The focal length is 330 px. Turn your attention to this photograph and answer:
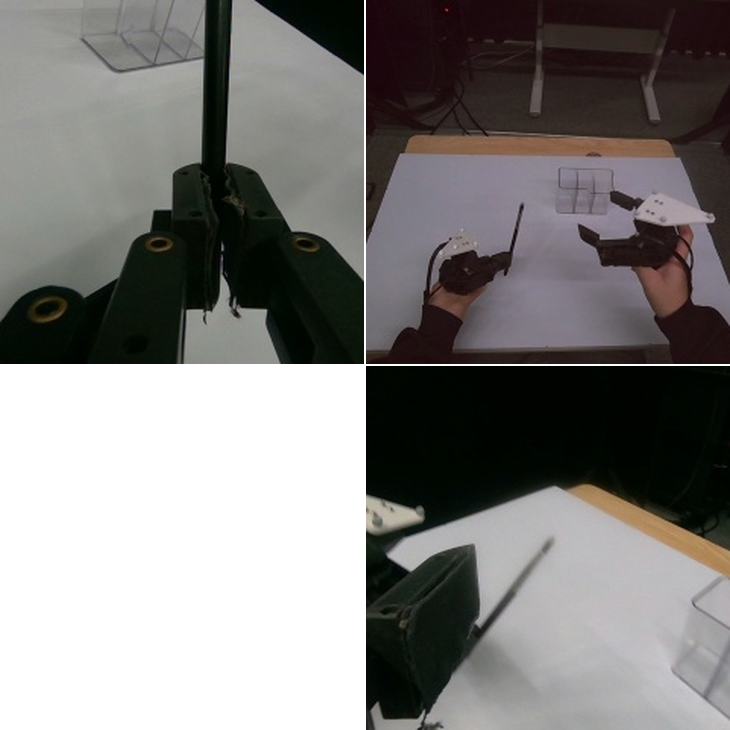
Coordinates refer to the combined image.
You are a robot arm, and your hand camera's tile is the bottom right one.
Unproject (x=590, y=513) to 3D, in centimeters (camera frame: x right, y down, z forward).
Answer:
(8.0, -6.4, 61.7)

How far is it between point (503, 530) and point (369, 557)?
334 millimetres

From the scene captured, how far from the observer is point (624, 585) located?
1.492ft

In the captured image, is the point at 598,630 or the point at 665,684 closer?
the point at 665,684

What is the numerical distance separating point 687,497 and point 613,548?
4.207ft

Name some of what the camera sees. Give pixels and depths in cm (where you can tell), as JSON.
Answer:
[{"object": "clear box", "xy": [729, 662]}, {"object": "sheet", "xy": [593, 586], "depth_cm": 45.5}, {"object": "rod", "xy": [513, 586], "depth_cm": 46.0}]

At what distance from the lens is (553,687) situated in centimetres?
33.4

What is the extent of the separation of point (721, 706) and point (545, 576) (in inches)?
10.55

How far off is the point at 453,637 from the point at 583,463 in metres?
1.66

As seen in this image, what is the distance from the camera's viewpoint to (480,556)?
517 mm

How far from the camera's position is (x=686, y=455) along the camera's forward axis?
4.922 feet

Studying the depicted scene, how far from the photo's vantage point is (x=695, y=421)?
1.39m

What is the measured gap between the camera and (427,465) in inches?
42.64

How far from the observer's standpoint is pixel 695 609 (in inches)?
11.09

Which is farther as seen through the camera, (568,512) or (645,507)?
(645,507)

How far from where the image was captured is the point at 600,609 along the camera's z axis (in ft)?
1.38

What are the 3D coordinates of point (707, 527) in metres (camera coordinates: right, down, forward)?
(0.877, -0.112, 1.727)

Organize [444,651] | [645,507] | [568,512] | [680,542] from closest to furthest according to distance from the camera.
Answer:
[444,651]
[680,542]
[568,512]
[645,507]
